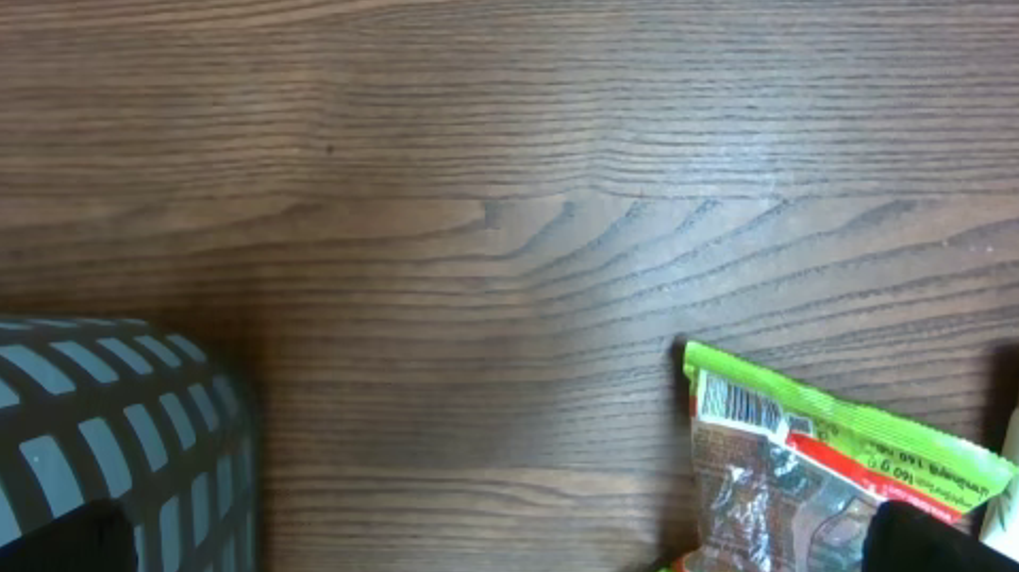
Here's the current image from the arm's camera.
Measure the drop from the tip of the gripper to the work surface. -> Approximately 220 mm.
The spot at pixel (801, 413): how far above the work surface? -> Approximately 23 mm.
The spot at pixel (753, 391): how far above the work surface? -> Approximately 24 mm.
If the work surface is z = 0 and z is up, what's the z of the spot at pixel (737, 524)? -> Approximately 49 mm.
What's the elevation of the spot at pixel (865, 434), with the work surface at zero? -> Approximately 21 mm.
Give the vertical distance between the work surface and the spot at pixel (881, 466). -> Approximately 29 mm.
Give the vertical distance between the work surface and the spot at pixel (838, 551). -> Approximately 33 mm.
